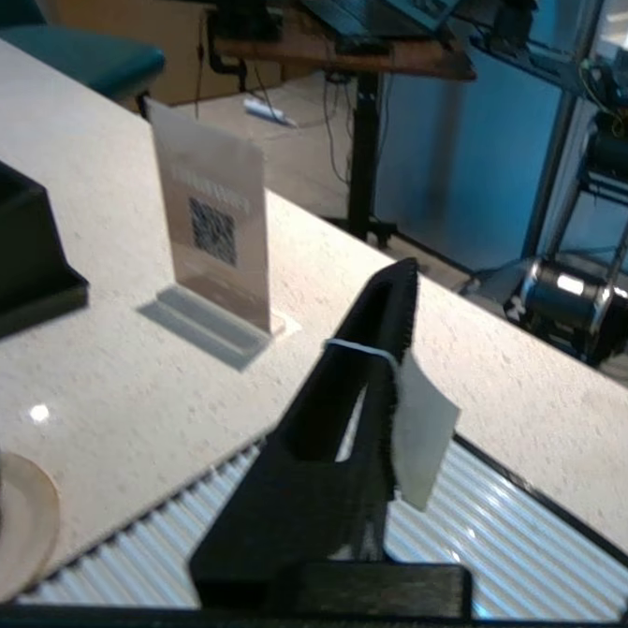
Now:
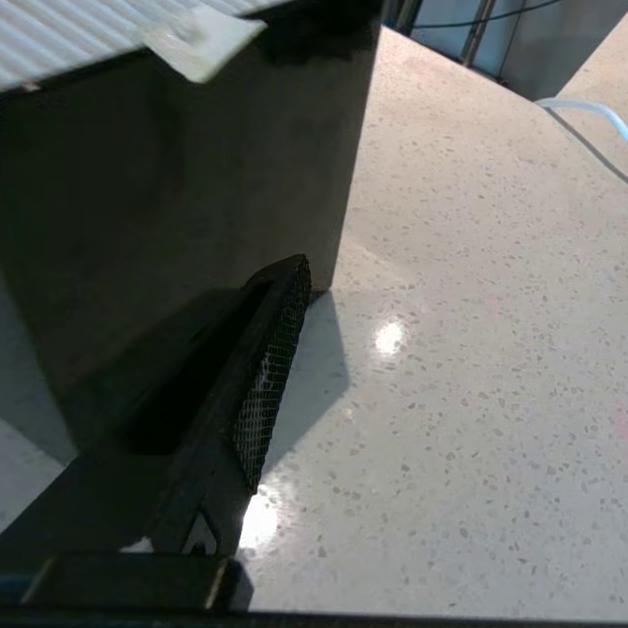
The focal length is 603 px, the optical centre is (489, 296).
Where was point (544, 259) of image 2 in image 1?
out of view
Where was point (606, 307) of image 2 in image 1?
out of view
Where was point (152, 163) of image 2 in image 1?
out of view
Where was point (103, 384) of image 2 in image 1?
out of view
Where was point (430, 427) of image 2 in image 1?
out of view
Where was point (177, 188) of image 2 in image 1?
out of view
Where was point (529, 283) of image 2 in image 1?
out of view
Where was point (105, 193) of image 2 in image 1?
out of view
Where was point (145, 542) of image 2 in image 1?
on the gripper
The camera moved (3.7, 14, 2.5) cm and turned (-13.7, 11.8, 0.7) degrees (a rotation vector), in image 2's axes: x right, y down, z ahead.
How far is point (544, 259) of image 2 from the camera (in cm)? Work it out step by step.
In image 1: out of view, so can't triangulate
Estimated depth ≈ 34.8 cm
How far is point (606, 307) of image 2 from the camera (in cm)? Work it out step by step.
In image 1: out of view, so can't triangulate
Estimated depth ≈ 33.6 cm
